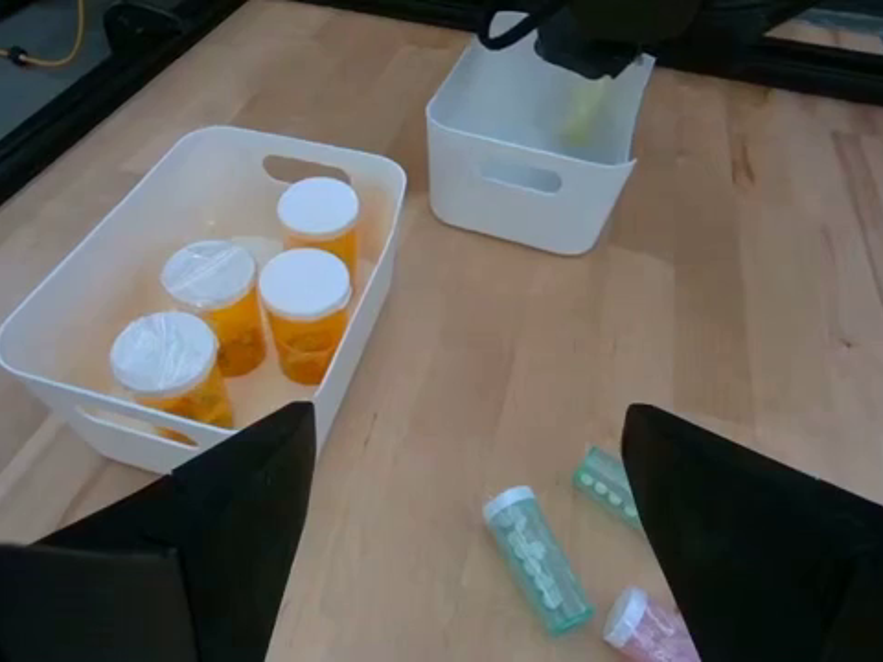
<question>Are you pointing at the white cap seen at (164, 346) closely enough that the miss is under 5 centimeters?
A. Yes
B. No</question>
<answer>B.</answer>
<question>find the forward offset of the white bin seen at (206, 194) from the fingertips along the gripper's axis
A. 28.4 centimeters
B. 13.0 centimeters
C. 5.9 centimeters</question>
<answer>A.</answer>
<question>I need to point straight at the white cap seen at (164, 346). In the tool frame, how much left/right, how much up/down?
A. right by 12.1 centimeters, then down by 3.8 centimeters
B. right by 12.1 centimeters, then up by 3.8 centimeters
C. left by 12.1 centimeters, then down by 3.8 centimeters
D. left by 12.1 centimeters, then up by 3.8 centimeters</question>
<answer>C.</answer>
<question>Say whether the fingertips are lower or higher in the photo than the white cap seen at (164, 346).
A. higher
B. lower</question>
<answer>B.</answer>
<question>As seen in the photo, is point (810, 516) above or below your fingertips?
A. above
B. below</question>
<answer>B.</answer>
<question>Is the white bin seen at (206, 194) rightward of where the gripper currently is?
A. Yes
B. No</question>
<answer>B.</answer>
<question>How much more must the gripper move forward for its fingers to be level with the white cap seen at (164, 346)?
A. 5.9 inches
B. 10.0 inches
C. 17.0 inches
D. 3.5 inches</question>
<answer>A.</answer>
